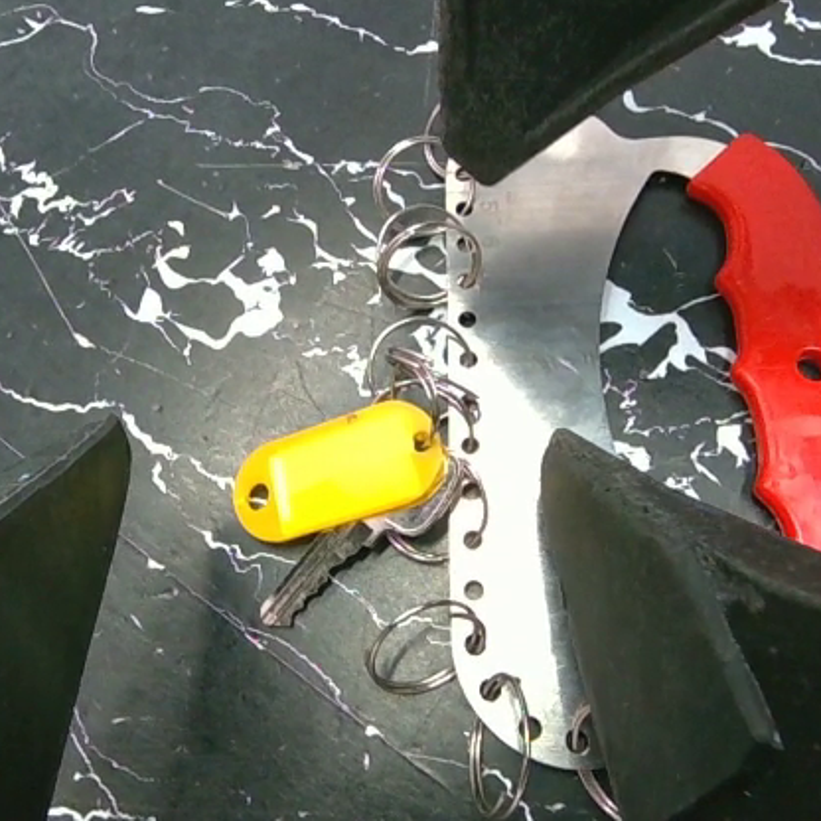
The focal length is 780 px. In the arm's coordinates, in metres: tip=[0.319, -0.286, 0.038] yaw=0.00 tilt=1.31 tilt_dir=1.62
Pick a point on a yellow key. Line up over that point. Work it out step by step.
Yellow key: at (364, 464)
Where the gripper would land: (340, 469)
Offset right in the picture ≈ 0.005 m
Offset up in the picture ≈ 0.001 m
Picture right, in the arm's axes = (cos(yaw), sin(yaw)) = (cos(0.00), sin(0.00)) = (1.000, 0.000)
Picture up, in the arm's axes = (-sin(yaw), cos(yaw)) = (0.000, 1.000)
Move = offset right × picture right + offset up × picture up = 0.005 × (1.000, 0.000) + 0.001 × (0.000, 1.000) = (0.005, 0.001) m
New position = tip + move = (0.319, -0.286) + (0.005, 0.001) = (0.324, -0.285) m
Length of the move = √(0.005² + 0.001²) = 0.005 m
Already lined up (within 0.02 m)? 0.005 < 0.02, so yes
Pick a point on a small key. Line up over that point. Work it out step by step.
Small key: at (338, 545)
Where the gripper would land: (340, 469)
Offset right in the picture ≈ -0.002 m
Offset up in the picture ≈ -0.014 m
Picture right, in the arm's axes = (cos(yaw), sin(yaw)) = (cos(0.00), sin(0.00)) = (1.000, 0.000)
Picture up, in the arm's axes = (-sin(yaw), cos(yaw)) = (0.000, 1.000)
Move = offset right × picture right + offset up × picture up = -0.002 × (1.000, 0.000) + (-0.014) × (0.000, 1.000) = (-0.002, -0.014) m
New position = tip + move = (0.319, -0.286) + (-0.002, -0.014) = (0.317, -0.300) m
Length of the move = √((-0.002)² + (-0.014)²) = 0.014 m
Already lined up (within 0.02 m)? 0.014 < 0.02, so yes
